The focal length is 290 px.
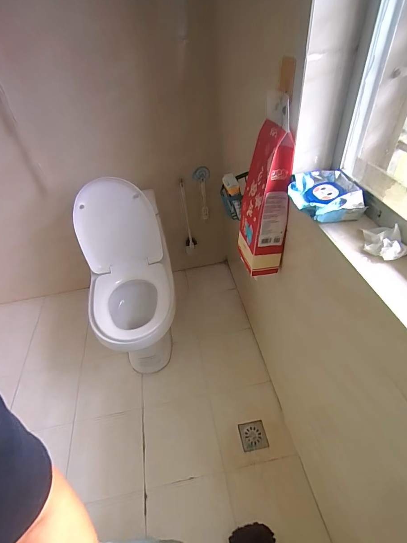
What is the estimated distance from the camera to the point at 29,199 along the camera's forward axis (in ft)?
5.527

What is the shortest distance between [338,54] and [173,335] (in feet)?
4.666

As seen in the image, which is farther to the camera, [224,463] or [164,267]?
[164,267]

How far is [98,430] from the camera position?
1265 millimetres

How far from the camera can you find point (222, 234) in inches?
75.14

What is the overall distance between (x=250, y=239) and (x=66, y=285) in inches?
60.17

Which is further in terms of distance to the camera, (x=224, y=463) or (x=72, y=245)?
(x=72, y=245)

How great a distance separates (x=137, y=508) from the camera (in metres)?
1.061

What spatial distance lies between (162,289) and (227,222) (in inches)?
26.55

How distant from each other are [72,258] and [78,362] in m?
0.698

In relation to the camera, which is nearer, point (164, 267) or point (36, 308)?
point (164, 267)

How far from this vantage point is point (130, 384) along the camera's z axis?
56.08 inches

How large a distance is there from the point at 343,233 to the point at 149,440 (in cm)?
114.1

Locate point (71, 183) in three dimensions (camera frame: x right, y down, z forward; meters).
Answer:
(-0.712, -0.473, 1.559)

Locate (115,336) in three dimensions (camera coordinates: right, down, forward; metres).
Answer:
(-0.339, 0.249, 1.107)

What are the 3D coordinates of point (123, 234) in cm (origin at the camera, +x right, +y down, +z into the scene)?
(-36.8, -17.2, 133.0)

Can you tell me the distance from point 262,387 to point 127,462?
657 millimetres

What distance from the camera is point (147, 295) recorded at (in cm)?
138.8

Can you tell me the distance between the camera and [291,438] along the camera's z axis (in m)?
1.207

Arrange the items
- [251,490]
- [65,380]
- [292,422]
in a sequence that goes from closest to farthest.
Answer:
[251,490] → [292,422] → [65,380]

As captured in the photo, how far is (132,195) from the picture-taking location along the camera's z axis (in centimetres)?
124.8

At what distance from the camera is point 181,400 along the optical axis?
1.359 m

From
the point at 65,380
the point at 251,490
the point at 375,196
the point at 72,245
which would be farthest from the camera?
the point at 72,245
